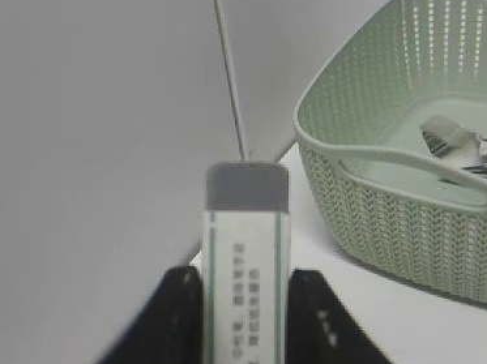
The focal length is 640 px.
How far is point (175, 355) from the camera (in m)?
0.09
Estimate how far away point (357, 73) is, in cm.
41.8
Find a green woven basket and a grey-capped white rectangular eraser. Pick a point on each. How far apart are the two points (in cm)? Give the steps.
Green woven basket: pixel (438, 210), depth ≈ 29.5 cm
Grey-capped white rectangular eraser: pixel (244, 313), depth ≈ 10.3 cm
Offset in the image plane ≈ 9.3 cm
Depth offset = 29.5 - 10.3 = 19.2 cm
Straight-line distance = sqrt(offset in the image plane^2 + depth offset^2) = sqrt(9.3^2 + 19.2^2) = 21.3 cm
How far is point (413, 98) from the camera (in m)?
0.48
